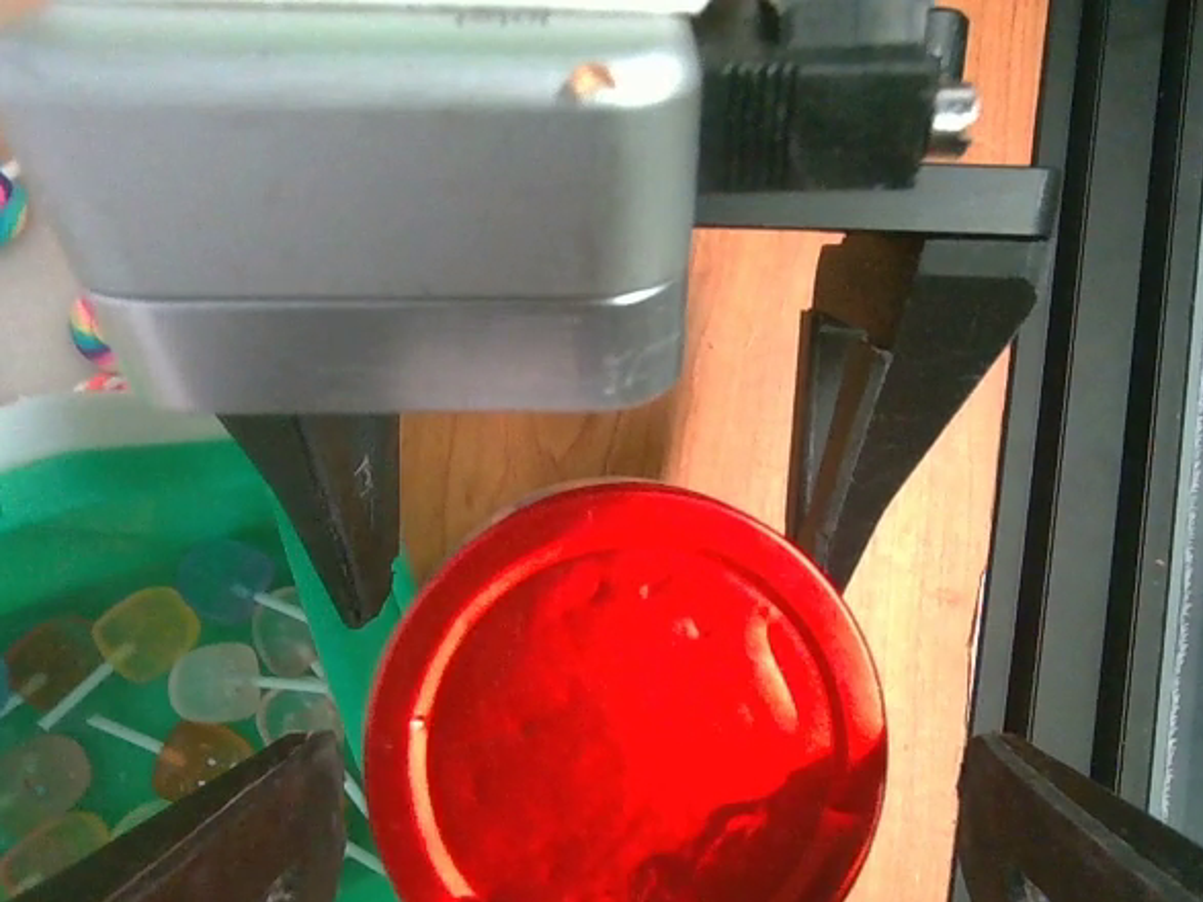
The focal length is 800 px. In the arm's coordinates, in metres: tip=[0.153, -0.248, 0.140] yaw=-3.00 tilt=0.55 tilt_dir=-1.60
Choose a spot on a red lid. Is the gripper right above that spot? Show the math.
Red lid: pixel (626, 749)
Where the gripper would land: (651, 778)
Gap right in the image ≈ -0.004 m
Gap up in the image ≈ 0.004 m
Image right, in the arm's axes = (cos(yaw), sin(yaw)) = (cos(-3.00), sin(-3.00)) = (-0.990, -0.141)
Image up, in the arm's axes = (-sin(yaw), cos(yaw)) = (0.141, -0.990)
Move = gap right × image right + gap up × image up = -0.004 × (-0.990, -0.141) + 0.004 × (0.141, -0.990) = (0.005, -0.003) m
Goal = tip + move = (0.153, -0.248) + (0.005, -0.003) = (0.158, -0.251) m
Length of the move = √(0.005² + (-0.003)²) = 0.006 m
Lined up (within 0.02 m)? 0.006 < 0.02, so yes
